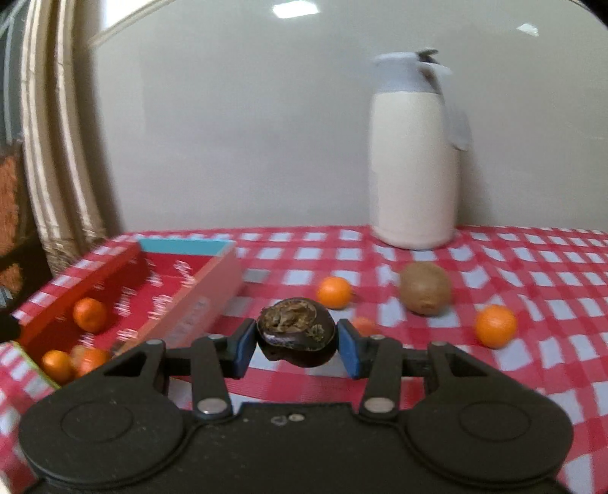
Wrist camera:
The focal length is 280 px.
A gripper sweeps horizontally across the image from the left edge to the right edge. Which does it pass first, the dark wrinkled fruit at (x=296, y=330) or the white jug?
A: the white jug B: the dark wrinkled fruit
B: the dark wrinkled fruit
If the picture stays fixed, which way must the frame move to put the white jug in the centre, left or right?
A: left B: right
B: right
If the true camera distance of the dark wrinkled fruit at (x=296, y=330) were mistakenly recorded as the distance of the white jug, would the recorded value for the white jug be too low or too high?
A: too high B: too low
B: too low
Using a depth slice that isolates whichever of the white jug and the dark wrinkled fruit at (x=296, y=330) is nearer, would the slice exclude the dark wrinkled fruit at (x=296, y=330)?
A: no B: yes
A: no
